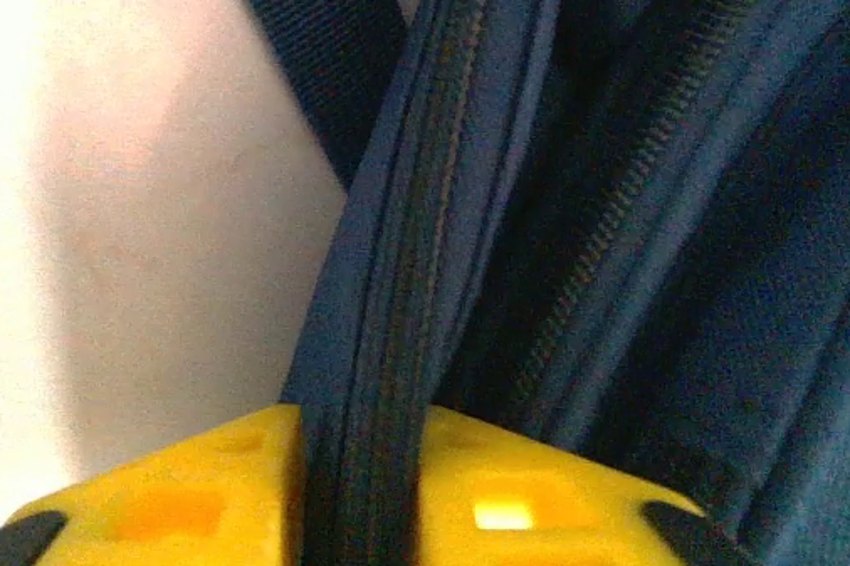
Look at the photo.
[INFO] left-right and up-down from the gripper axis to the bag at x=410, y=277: right 0.6 centimetres, then up 3.2 centimetres
